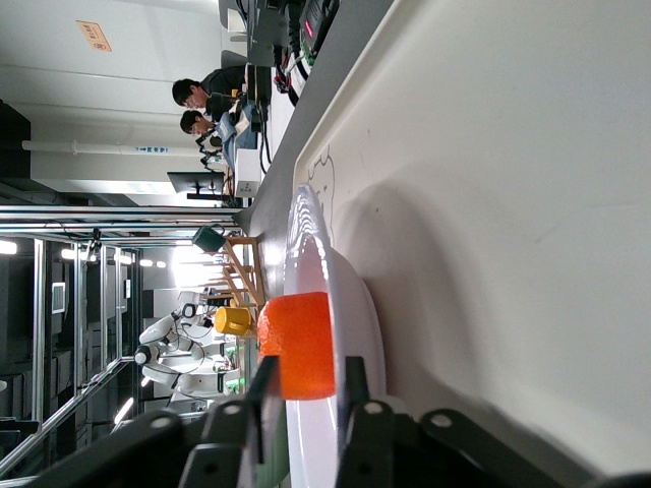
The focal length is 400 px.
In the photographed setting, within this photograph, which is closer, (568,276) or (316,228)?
(568,276)

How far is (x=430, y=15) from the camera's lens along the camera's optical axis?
6.36 inches

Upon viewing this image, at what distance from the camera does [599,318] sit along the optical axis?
3.44 inches

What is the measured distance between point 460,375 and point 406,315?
0.155ft

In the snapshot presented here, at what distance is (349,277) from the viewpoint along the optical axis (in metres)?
0.192

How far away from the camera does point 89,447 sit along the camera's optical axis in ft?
0.332

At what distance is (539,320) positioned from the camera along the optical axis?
105 mm

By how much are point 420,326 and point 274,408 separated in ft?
0.229

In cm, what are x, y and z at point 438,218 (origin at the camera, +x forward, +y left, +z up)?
(15.7, -4.4, 1.1)

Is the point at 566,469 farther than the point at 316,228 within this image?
No

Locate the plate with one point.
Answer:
[310, 233]

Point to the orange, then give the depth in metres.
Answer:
(300, 345), 0.209 metres

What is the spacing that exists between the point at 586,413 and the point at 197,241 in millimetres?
1103

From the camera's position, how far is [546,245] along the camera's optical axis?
0.103 metres

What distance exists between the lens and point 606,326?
0.086 metres

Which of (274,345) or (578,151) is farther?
(274,345)

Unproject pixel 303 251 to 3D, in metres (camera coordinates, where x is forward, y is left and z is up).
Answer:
(0.293, 0.019, -0.005)

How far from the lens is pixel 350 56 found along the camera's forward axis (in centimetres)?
28.2

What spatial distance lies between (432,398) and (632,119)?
12.0 cm
